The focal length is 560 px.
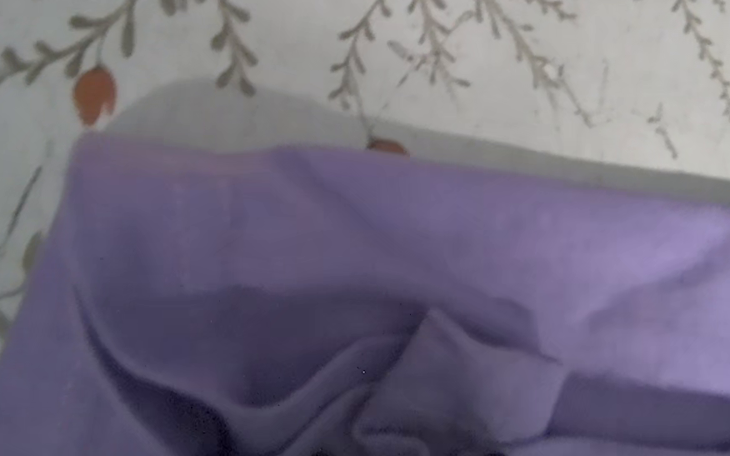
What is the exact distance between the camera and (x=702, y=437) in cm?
10.3

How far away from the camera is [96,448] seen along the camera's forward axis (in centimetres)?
10.1

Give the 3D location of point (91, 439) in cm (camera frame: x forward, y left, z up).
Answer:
(10.1, 4.5, -3.2)

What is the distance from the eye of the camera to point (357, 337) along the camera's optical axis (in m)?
0.101

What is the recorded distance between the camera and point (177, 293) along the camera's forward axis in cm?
10.0

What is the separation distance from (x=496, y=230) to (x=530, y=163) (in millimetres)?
19

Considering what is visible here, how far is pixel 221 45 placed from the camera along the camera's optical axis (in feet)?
0.356

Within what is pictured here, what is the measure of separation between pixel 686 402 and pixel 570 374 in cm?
2.2

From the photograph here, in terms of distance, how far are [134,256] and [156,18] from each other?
4.3cm

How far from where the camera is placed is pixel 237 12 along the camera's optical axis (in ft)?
0.356

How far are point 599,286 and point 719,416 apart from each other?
0.032 metres

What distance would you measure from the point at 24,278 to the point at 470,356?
0.080 m

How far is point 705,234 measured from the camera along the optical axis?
0.098 metres

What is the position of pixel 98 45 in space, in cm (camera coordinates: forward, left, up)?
(10.8, 5.0, 3.3)

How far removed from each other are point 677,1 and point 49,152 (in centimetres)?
12.8

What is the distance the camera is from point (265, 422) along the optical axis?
0.321 feet

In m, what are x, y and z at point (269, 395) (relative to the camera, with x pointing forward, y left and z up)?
(0.100, 0.016, -0.026)

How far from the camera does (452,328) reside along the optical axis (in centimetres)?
9.8
